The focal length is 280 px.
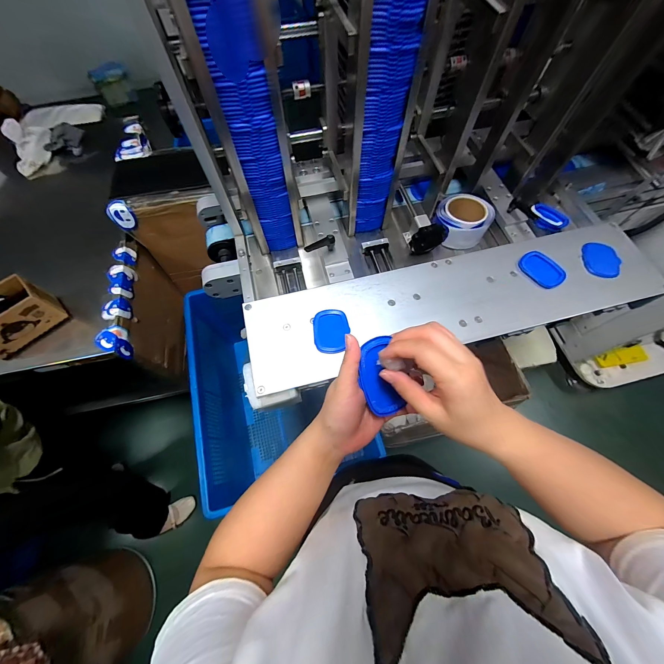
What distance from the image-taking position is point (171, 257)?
3.280 feet

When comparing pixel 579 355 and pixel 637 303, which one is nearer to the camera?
pixel 637 303

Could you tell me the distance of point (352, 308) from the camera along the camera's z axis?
52.3 centimetres

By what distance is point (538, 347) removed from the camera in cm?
128.0

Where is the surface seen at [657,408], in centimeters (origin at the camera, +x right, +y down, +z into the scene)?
(161.9, 38.0, 139.6)

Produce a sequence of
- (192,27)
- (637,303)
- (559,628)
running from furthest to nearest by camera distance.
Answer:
(637,303)
(192,27)
(559,628)

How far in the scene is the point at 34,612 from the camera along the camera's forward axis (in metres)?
0.695

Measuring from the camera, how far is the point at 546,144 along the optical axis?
54.6 cm

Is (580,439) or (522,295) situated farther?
(580,439)

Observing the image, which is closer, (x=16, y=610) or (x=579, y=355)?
(x=16, y=610)

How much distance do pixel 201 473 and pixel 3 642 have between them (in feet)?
1.638

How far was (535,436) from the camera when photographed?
275mm

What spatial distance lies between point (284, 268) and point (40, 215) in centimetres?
163.9

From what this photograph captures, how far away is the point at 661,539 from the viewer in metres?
0.237

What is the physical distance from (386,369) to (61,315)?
0.943 meters

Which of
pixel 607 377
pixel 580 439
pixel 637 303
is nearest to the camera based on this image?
pixel 637 303

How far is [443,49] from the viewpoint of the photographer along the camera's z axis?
0.472 m

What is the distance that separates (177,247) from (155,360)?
0.394 m

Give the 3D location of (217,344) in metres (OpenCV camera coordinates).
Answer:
(-0.482, 0.053, 1.185)

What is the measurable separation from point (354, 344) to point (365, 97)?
1.187 ft

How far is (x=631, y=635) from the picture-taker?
16.2cm

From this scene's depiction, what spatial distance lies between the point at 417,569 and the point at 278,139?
52.6cm

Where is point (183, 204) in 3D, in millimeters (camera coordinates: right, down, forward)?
(-440, -378, 834)
